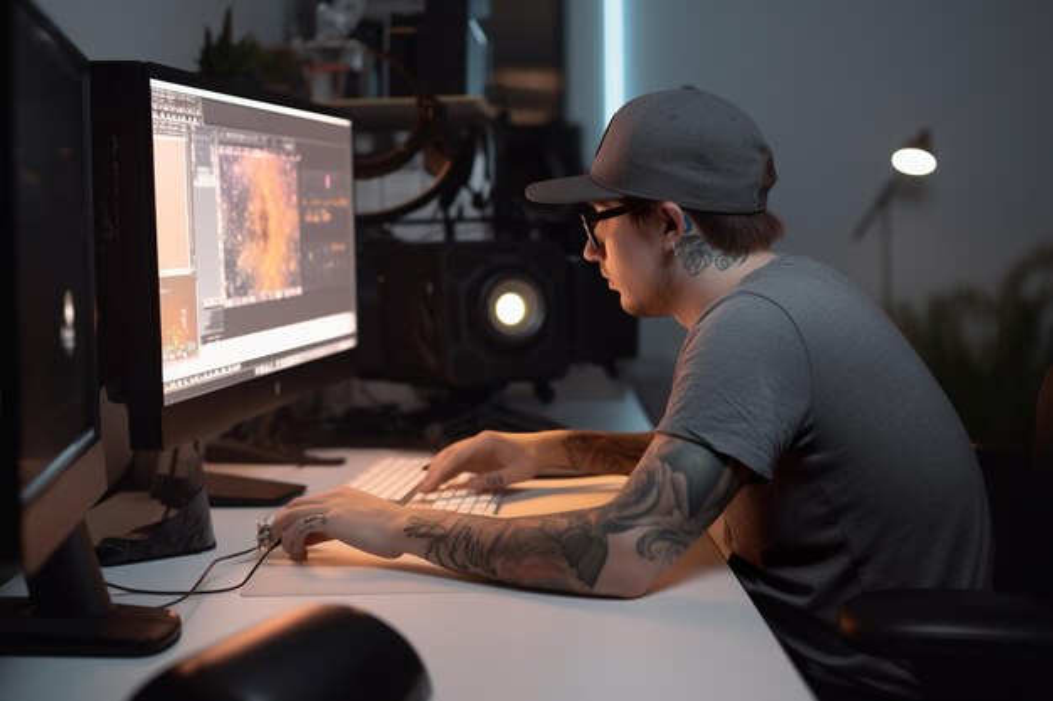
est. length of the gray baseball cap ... 0.25 m
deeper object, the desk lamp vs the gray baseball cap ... the desk lamp
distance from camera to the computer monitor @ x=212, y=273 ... 1.98 m
